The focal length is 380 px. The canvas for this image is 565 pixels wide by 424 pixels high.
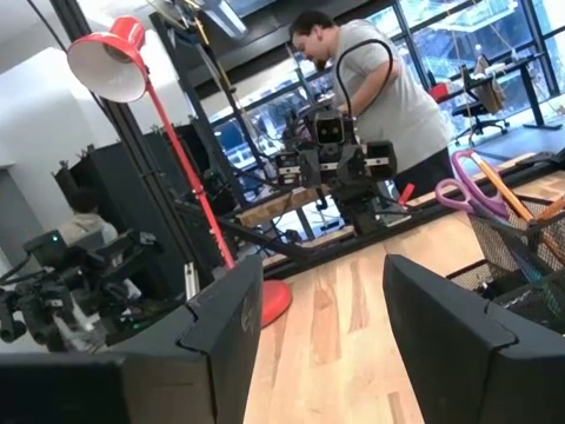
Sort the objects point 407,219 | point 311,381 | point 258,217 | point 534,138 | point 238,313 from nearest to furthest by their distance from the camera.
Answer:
1. point 238,313
2. point 311,381
3. point 407,219
4. point 258,217
5. point 534,138

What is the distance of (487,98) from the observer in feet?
12.463

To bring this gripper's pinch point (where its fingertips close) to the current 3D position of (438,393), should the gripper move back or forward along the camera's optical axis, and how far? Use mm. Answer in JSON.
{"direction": "back", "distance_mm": 33}

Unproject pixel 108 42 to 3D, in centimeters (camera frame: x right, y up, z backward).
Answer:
(-27.8, 27.1, -62.1)

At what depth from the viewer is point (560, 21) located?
3.566 metres

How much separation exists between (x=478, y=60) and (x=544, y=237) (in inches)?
162.09

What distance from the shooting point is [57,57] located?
373.7 cm

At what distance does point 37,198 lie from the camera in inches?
159.23

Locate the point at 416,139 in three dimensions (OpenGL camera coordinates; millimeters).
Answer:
(481, 261, -1364)

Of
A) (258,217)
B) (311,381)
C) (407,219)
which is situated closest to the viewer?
(311,381)

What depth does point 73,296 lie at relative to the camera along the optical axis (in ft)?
2.521

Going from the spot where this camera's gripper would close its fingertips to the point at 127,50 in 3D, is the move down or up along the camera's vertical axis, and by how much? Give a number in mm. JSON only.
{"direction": "up", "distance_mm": 283}

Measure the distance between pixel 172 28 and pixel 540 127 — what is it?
3477 mm

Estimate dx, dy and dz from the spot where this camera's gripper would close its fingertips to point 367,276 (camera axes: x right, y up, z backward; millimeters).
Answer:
(123, -84, -504)

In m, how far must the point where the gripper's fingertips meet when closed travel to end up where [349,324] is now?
0.421

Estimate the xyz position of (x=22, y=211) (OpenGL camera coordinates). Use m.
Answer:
(-2.701, 0.007, -4.064)

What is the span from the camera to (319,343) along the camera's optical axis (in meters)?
0.490

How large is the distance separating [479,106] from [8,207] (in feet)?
16.098

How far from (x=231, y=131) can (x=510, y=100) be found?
9.204ft

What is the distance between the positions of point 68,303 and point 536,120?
430.9cm

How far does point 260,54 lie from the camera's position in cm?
405.4

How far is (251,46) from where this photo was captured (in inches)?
159.52

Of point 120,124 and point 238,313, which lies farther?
point 120,124

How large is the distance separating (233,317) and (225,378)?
11 millimetres

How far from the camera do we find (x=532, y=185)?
0.666 meters

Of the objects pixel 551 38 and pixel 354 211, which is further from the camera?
pixel 551 38

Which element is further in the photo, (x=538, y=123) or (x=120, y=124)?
(x=538, y=123)
